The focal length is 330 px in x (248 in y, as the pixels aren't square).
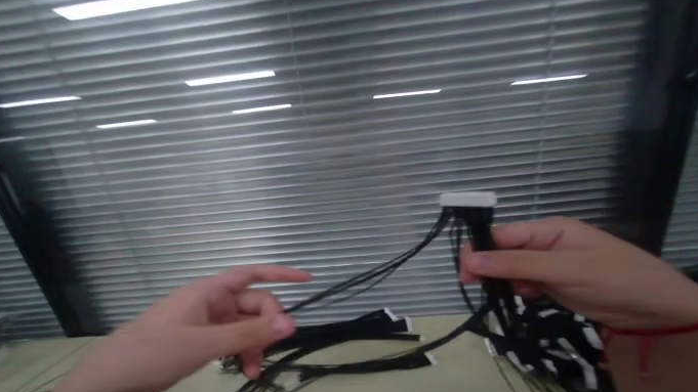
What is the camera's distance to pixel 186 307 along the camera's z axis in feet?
0.523

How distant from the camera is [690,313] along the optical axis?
16.8cm

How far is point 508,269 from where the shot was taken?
0.180 meters

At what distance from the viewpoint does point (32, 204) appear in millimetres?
529

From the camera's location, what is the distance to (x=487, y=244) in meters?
0.193

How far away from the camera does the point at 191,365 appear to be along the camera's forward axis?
0.467 feet

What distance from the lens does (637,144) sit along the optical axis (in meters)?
0.614

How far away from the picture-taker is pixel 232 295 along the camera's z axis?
18.9 centimetres

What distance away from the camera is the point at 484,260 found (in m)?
0.185
